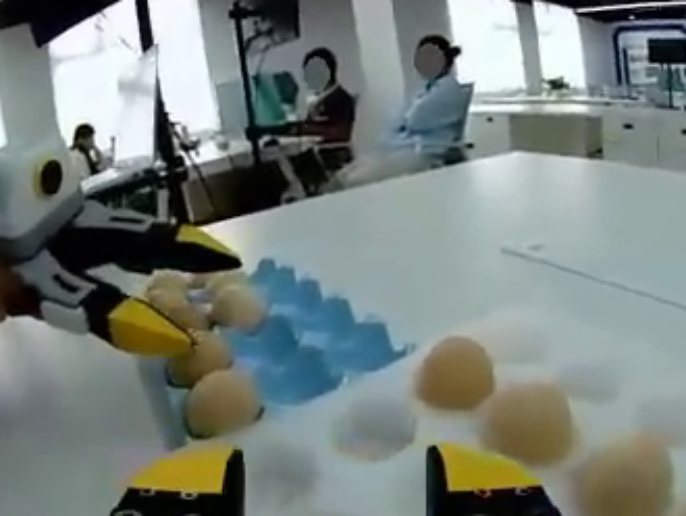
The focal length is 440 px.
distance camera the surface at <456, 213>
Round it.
Somewhere near 64 cm.
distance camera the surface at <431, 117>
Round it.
Somewhere near 215 cm.
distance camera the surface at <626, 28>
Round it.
Somewhere near 522 cm.
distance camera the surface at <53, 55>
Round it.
Somewhere near 351 cm.
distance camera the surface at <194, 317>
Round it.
Somewhere near 31 cm.
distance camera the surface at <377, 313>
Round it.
Somewhere near 38 cm.
